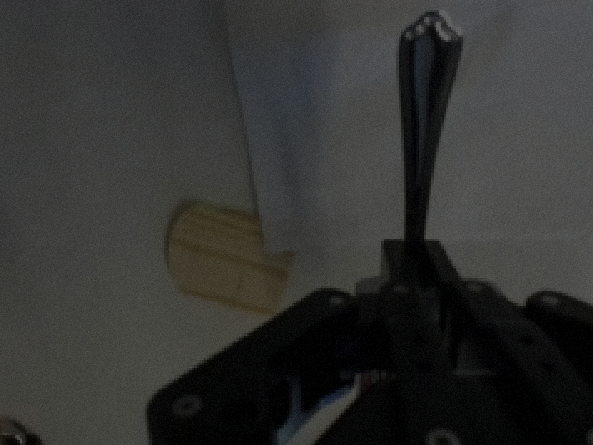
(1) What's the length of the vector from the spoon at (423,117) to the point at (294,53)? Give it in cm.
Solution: 8.9 centimetres
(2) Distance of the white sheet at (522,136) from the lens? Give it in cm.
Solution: 20.9 centimetres
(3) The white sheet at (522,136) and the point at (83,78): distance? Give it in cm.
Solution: 21.4 centimetres
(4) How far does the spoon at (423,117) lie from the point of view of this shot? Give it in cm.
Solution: 14.1 centimetres
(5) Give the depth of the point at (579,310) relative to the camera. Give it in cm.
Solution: 11.2 centimetres
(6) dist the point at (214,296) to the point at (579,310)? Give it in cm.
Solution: 20.8 centimetres
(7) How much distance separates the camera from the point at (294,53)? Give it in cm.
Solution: 20.6 centimetres
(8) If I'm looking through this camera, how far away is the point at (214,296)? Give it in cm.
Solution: 27.9 centimetres
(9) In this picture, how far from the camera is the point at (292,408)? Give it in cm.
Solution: 10.4 centimetres
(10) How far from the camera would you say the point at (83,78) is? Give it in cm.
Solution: 22.8 centimetres
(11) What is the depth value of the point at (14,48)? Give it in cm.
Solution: 22.7 centimetres
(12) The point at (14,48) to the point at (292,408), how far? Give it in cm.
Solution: 22.1 centimetres
